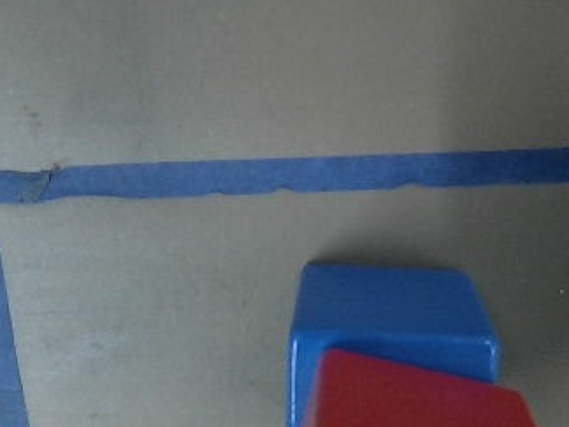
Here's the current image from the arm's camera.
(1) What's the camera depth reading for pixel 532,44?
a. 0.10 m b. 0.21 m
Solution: b
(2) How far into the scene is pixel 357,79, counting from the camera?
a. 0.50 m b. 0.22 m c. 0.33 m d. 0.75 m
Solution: b
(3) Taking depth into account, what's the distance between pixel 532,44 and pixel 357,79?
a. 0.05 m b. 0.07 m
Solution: a
